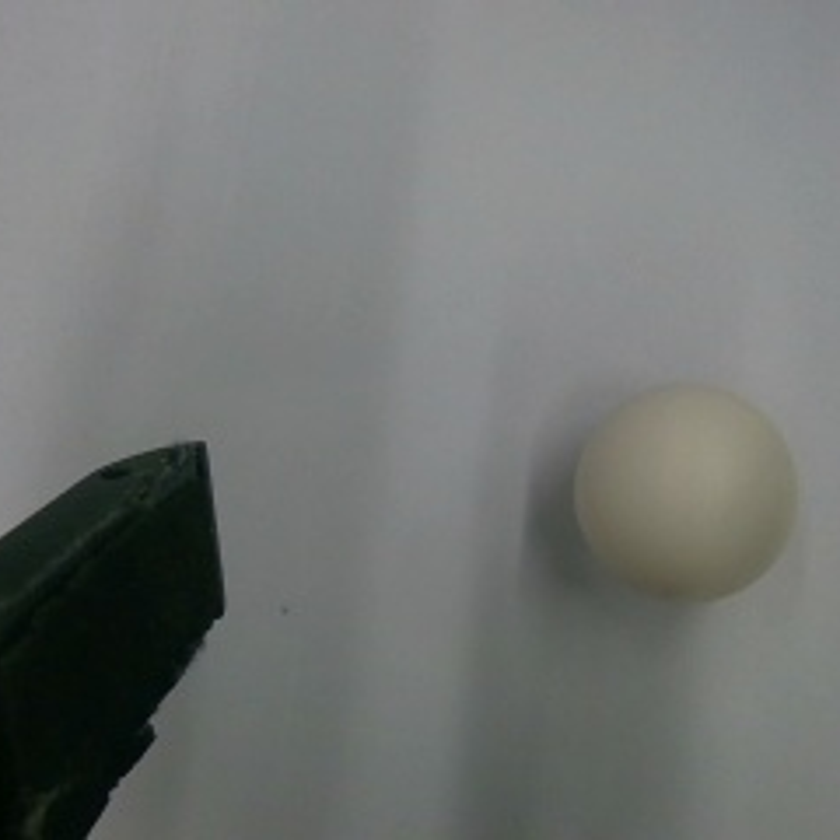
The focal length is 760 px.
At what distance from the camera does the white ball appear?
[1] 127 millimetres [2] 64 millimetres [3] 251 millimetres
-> 1
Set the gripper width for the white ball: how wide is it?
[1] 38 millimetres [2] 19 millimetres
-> 1
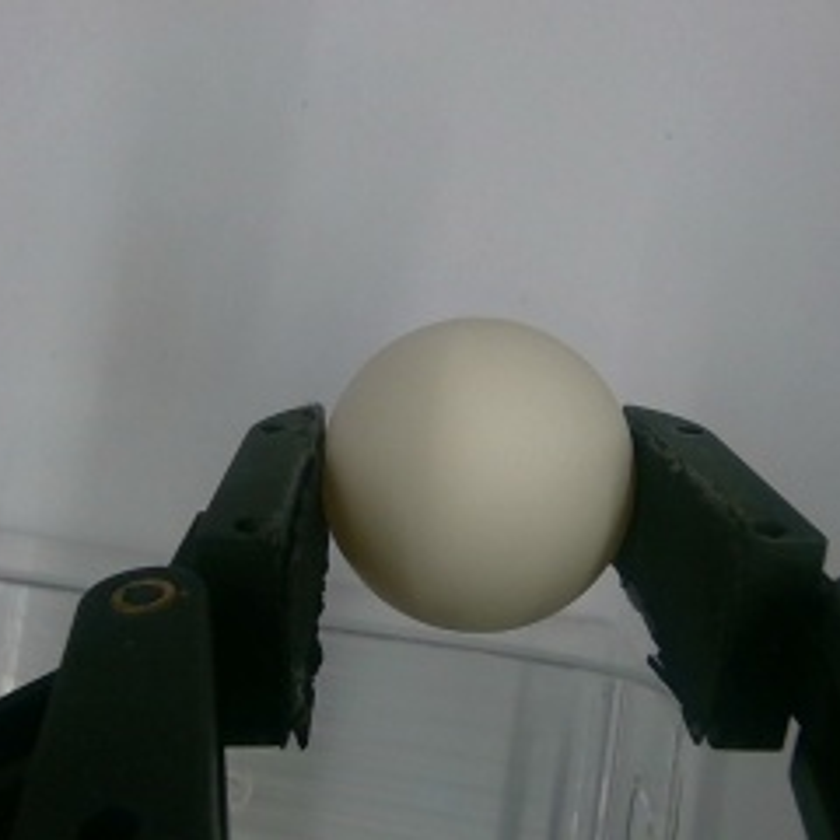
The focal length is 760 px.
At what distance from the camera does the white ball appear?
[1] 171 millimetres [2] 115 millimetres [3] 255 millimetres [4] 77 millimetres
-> 4
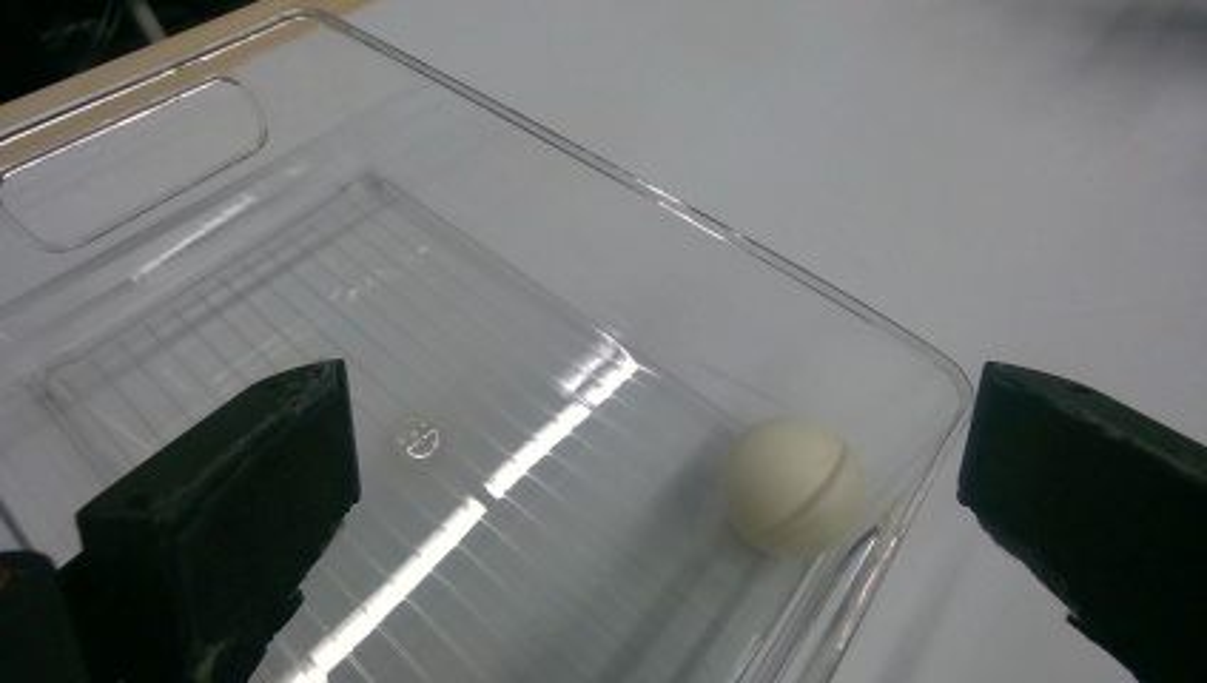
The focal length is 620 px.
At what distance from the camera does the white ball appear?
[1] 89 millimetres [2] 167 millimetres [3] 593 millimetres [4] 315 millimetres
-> 2
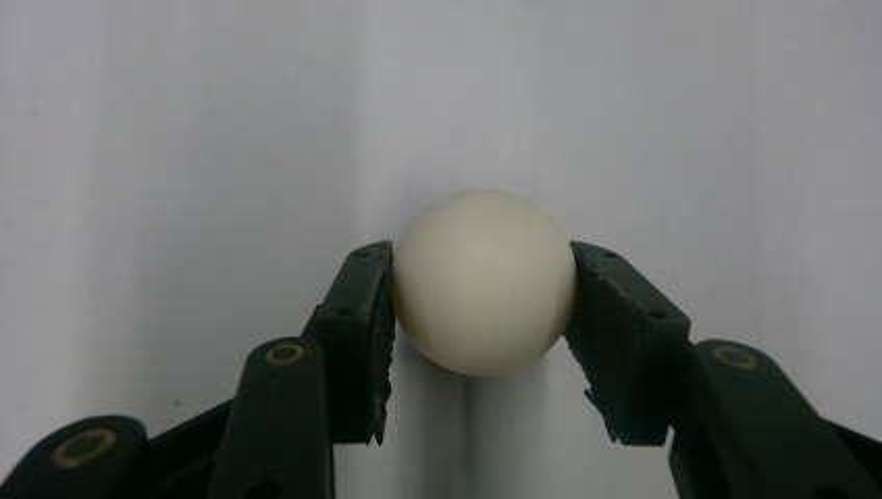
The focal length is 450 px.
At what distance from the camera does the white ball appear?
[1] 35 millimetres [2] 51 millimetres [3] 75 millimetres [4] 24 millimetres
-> 3
